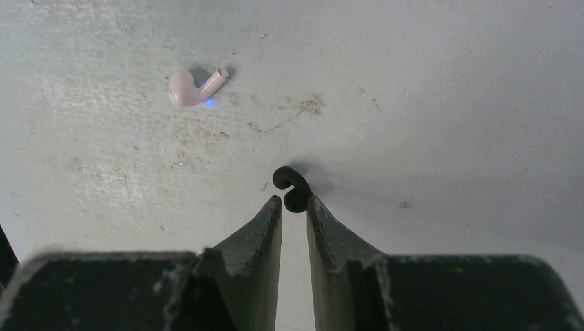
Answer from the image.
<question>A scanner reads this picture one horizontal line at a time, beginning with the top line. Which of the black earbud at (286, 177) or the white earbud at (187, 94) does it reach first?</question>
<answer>the white earbud</answer>
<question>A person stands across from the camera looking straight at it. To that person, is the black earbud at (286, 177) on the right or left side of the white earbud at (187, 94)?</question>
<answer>left</answer>
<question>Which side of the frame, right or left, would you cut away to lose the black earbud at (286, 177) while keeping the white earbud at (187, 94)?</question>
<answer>right</answer>
